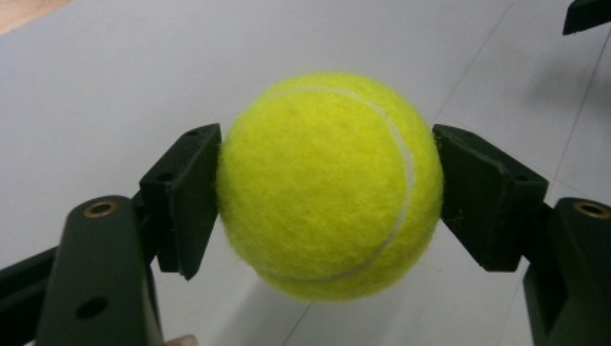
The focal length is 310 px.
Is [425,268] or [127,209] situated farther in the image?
[425,268]

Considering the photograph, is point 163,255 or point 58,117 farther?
point 58,117

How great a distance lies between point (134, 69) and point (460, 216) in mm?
243

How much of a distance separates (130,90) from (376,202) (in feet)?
0.711

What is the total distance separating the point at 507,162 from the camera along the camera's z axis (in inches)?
3.20

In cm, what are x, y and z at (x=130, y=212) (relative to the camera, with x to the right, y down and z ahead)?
(-4.0, 0.9, 7.2)

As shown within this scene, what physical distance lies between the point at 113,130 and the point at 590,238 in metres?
0.239

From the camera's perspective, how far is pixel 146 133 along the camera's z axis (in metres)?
0.209

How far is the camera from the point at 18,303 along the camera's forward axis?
0.062m

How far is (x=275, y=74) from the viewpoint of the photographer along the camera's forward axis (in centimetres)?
24.5

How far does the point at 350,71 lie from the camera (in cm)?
25.4

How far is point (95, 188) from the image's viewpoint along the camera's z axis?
187mm

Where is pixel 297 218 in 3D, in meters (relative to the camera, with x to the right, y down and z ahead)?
(-0.002, 0.012, 0.081)

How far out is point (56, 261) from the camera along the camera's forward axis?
0.190 feet

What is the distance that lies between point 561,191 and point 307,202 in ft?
0.747

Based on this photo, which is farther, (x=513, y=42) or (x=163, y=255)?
(x=513, y=42)

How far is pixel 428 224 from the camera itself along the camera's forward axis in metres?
0.086

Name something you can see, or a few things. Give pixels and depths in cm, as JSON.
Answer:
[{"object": "ball", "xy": [329, 182], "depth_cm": 7.9}]
